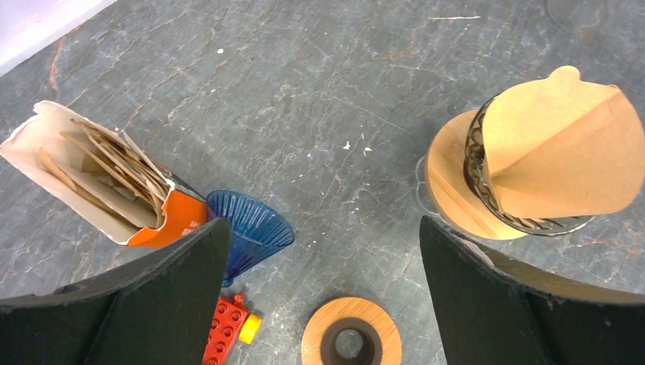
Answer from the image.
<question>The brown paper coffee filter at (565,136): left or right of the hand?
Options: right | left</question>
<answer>right</answer>
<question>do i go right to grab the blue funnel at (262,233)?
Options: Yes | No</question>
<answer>No</answer>
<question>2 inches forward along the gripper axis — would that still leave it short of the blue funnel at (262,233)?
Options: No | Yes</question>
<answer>Yes</answer>
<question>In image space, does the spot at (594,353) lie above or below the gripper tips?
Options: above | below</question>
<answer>below</answer>
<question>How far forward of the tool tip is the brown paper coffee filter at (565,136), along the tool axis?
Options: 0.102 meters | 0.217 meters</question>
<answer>0.102 meters</answer>
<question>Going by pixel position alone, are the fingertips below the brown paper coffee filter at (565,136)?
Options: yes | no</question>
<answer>yes</answer>
